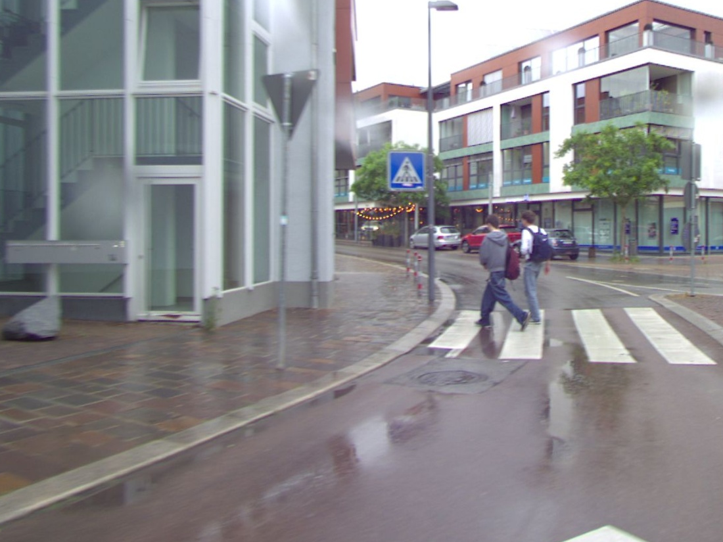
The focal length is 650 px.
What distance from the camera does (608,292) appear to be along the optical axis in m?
13.8

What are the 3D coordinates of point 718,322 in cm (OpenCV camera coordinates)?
(529, 75, 921)

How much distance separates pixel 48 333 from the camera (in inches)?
342

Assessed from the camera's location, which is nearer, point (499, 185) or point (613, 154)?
point (613, 154)

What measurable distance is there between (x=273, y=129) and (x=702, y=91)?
86.8 ft

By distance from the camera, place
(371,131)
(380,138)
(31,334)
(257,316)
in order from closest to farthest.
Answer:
(31,334) < (257,316) < (380,138) < (371,131)

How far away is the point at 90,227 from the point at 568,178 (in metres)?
22.1

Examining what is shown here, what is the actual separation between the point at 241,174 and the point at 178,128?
8.89 ft

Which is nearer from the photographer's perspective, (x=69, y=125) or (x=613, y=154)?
(x=69, y=125)

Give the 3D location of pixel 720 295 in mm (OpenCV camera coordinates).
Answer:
(7220, 489, 12448)

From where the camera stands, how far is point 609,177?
90.3 ft

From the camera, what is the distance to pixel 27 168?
1339 centimetres

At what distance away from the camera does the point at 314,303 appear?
40.5 feet

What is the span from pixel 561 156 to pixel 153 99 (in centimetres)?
2850

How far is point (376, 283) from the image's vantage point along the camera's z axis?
17061mm

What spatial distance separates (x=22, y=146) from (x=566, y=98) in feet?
95.2

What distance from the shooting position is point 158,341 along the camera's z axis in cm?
867

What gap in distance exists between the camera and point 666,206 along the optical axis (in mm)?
31207

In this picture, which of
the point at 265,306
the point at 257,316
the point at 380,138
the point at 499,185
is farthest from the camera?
the point at 380,138

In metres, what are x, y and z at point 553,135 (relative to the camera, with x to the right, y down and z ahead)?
(11.04, -7.47, 36.16)

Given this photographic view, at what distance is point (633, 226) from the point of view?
28.2 m

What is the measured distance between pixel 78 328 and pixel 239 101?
4.06m
